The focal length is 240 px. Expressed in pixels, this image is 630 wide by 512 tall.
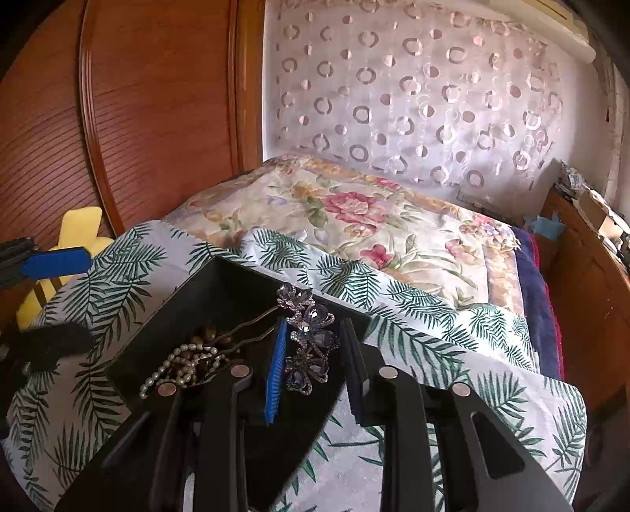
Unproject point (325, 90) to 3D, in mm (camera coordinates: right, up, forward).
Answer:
(85, 1369, 1539)

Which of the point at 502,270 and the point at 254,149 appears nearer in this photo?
the point at 502,270

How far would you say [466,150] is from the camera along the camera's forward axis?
4.461ft

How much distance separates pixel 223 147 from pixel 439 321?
115.2 centimetres

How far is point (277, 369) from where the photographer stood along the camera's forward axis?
0.084 metres

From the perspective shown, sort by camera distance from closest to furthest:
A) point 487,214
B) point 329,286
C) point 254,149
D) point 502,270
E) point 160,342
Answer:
point 160,342, point 329,286, point 502,270, point 487,214, point 254,149

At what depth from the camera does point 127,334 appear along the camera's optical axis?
17.8 centimetres

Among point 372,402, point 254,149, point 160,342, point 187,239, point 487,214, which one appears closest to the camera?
point 372,402

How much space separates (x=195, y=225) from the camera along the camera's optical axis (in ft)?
2.296

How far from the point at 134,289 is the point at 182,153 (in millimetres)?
861

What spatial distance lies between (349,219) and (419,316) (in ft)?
1.532

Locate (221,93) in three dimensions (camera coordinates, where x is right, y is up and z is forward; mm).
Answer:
(-429, 796, 849)

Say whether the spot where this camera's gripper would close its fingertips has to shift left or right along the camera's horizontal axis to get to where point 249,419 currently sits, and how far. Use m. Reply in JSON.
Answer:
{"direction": "left", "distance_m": 0.022}

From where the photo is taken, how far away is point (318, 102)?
1.624m

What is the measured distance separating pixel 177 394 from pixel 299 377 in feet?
0.201

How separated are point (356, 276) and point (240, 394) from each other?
55.0 centimetres

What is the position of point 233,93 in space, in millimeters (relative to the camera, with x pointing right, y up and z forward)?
(-386, 822, 896)

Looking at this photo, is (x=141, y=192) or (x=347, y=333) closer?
(x=347, y=333)

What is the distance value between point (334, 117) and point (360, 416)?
2012mm

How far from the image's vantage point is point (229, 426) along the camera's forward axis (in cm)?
5.3

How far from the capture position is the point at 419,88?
1243 mm

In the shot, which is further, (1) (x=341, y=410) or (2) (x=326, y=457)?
(1) (x=341, y=410)

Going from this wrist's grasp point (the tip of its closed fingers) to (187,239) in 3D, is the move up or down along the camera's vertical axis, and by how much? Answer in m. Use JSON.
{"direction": "up", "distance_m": 0.071}

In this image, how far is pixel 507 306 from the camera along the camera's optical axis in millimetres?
562

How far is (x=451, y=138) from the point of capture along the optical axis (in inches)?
53.73

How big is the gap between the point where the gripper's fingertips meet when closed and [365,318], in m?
0.032

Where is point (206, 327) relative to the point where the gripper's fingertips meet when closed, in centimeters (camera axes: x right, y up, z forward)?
(-8.7, -1.3, 4.7)
